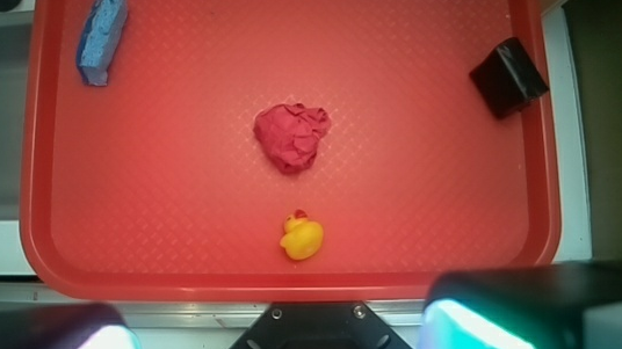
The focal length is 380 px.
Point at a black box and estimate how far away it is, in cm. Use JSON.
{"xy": [508, 79], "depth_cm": 26.7}
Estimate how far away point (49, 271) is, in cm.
28.2
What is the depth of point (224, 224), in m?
0.30
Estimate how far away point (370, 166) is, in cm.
30.5
